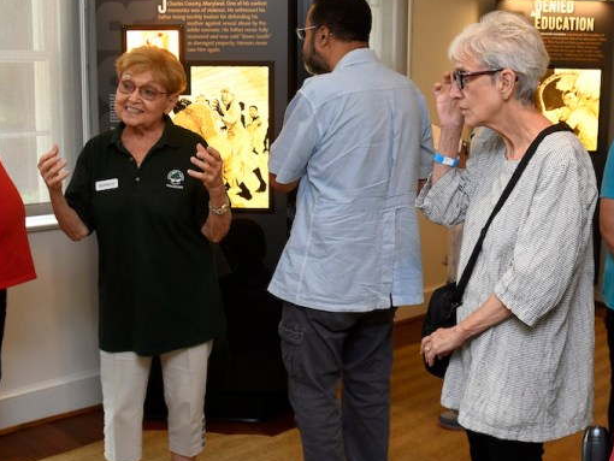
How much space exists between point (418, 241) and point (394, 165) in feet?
0.85

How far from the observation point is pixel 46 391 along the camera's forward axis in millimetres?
3720

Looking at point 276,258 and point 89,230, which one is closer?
point 89,230

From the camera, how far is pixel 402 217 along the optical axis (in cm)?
267

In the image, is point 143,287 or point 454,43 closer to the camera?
point 454,43

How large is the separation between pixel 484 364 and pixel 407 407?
2009 mm

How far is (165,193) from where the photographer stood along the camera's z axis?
2.56m

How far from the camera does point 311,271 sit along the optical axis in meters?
2.61

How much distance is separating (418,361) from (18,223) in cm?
253

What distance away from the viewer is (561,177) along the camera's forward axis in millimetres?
1862

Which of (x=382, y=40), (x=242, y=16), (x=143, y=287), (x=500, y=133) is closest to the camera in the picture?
(x=500, y=133)

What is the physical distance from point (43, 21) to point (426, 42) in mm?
2643

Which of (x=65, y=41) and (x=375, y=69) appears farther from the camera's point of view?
(x=65, y=41)

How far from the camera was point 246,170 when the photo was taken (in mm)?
3532

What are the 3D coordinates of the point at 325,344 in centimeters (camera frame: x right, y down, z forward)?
(6, 36, 266)

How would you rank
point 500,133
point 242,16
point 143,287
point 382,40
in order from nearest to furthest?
point 500,133 < point 143,287 < point 242,16 < point 382,40

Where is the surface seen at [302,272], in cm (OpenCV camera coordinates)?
(-1, 13, 262)

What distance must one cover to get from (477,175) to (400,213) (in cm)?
53

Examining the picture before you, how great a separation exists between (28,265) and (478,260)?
5.08 ft

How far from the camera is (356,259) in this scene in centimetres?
260

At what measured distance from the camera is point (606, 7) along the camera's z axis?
573 cm

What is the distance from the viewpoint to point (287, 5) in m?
3.43

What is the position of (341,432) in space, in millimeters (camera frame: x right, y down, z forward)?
(113, 665, 2806)
